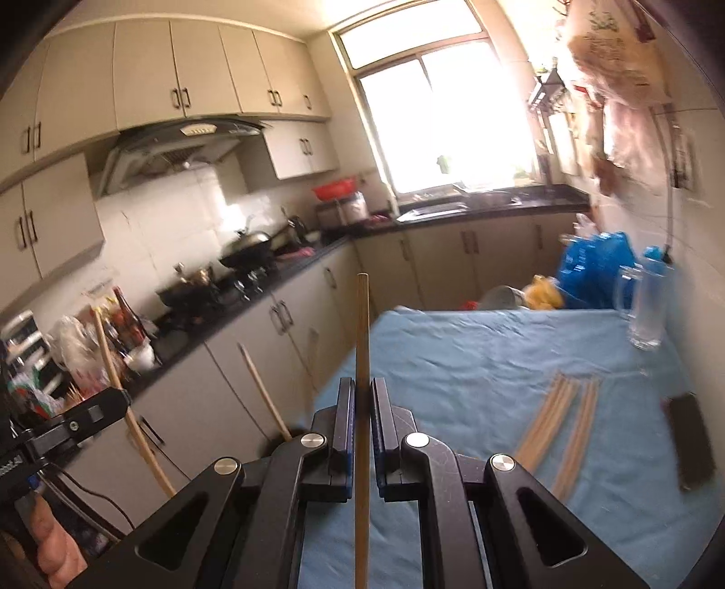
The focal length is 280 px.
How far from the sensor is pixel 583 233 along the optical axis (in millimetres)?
842

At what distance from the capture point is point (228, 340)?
38.62 inches

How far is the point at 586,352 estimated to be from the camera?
0.365 meters

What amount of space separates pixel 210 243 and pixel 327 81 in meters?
1.594

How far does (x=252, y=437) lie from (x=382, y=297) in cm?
119.6

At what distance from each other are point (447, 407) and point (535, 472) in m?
0.175

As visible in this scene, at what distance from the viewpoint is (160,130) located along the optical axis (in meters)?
0.714

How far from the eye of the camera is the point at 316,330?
4.650 feet

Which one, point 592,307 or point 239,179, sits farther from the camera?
point 239,179

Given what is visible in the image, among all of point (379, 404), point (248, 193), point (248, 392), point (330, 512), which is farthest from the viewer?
point (248, 193)

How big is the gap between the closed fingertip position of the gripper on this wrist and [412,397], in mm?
334

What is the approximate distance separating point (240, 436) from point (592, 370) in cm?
116.6

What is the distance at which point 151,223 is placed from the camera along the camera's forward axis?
110.1 centimetres

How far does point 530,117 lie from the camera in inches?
46.71

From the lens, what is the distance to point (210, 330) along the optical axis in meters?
0.915

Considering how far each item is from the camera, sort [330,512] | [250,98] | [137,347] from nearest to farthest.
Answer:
[330,512], [137,347], [250,98]

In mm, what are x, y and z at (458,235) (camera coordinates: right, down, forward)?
(546, -415, 1394)

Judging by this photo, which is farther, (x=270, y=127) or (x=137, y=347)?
(x=270, y=127)

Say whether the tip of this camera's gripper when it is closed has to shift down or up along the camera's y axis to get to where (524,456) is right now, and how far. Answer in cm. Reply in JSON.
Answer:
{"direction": "down", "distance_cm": 14.2}

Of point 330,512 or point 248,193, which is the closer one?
point 330,512

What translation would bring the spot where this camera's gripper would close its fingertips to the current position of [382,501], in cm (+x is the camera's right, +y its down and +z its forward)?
(2.9, 19.3, 15.2)

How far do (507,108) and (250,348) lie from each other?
2130 mm

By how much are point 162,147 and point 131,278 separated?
654 millimetres

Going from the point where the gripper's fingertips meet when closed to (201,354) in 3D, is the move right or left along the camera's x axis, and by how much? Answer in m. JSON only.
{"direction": "left", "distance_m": 0.557}

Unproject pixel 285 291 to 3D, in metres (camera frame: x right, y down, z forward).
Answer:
(-0.330, -0.099, 1.241)

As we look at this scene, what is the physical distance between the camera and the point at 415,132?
1.727 metres

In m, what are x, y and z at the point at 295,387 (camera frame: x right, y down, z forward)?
(-0.297, 0.357, 1.281)
